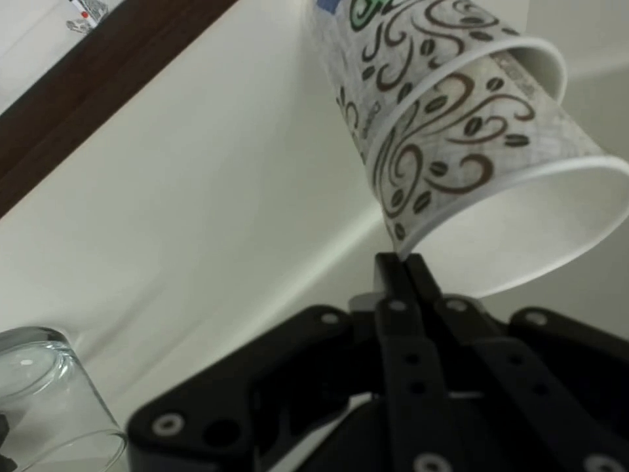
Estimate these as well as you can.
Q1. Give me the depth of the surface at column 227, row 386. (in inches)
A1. 3.7 in.

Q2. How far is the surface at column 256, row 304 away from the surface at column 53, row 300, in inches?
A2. It comes to 8.5 in.

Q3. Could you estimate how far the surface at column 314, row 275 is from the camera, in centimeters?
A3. Its depth is about 49.8 cm.

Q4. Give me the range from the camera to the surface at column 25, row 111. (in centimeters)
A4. 24.3 cm from the camera.

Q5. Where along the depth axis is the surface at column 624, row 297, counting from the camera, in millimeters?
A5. Roughly 409 mm from the viewpoint.

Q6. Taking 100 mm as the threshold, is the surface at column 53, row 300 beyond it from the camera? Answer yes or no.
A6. Yes

